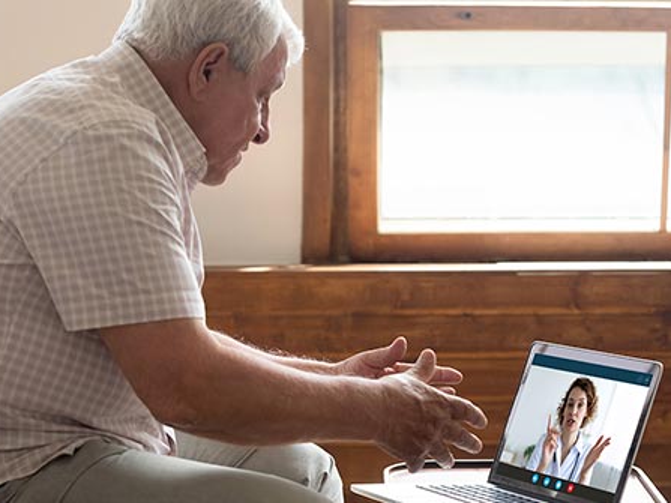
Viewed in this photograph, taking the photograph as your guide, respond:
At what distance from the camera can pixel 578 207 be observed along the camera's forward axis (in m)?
2.87

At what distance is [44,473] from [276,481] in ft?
0.87

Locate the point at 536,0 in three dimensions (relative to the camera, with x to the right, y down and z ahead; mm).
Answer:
(445, -555, 2780)

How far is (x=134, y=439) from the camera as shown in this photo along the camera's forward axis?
1549 millimetres

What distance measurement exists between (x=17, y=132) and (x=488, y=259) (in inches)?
61.3

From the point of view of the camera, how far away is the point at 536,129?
2.83 meters

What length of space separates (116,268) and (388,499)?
575 mm

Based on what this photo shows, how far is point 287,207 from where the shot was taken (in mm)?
2745

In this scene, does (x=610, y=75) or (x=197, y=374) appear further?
(x=610, y=75)

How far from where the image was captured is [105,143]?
1391mm

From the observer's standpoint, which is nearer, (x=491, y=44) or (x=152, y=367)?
(x=152, y=367)

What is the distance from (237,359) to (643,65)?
170 cm

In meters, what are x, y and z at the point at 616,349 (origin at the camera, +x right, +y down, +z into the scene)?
(0.60, 0.21, 2.70)

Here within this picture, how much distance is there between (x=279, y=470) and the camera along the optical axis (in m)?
1.82

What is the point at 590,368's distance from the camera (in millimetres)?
1816

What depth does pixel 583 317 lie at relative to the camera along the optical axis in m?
2.69

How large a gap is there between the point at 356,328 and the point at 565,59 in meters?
0.77

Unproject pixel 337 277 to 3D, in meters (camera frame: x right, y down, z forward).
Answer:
(0.00, 0.05, 2.64)

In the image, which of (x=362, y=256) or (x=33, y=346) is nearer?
(x=33, y=346)

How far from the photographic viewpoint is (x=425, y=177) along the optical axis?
2.84 meters

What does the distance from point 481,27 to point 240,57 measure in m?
1.26
